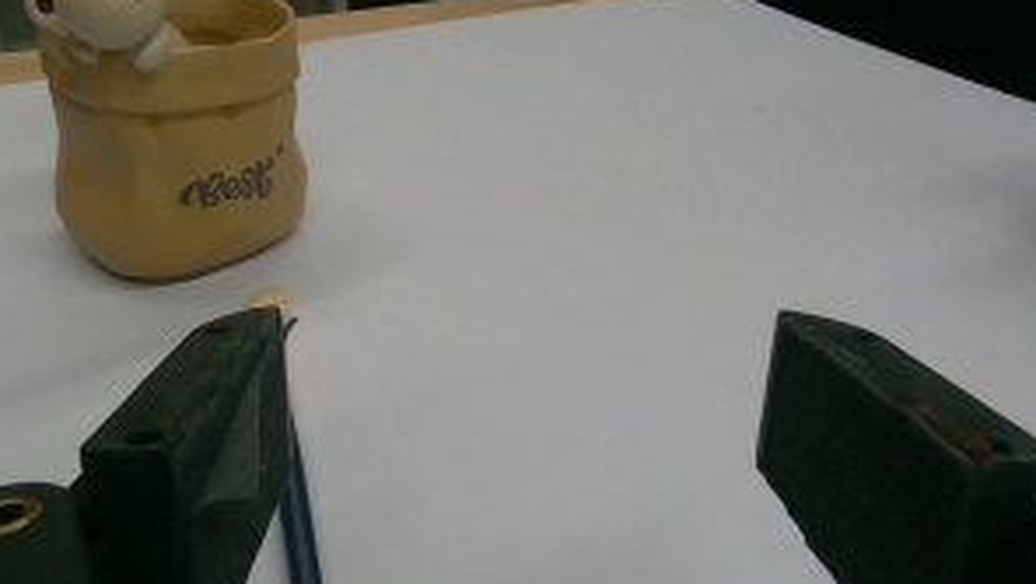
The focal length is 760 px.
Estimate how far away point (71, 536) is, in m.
0.063
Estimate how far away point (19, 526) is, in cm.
6.5
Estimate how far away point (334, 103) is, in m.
0.389
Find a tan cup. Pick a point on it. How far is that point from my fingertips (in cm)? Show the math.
Where the fingertips would meet: pixel (517, 376), depth: about 11.4 cm
Tan cup: pixel (180, 169), depth: about 23.3 cm
Forward = object depth - fingertip depth = 23.3 - 11.4 = 11.9 cm
Right of the fingertips: about -9.3 cm
Down from the fingertips: about -5.6 cm
Straight-line distance = sqrt(forward^2 + right^2 + down^2) = sqrt(11.9^2 + (-9.3)^2 + (-5.6)^2) = 16.1 cm
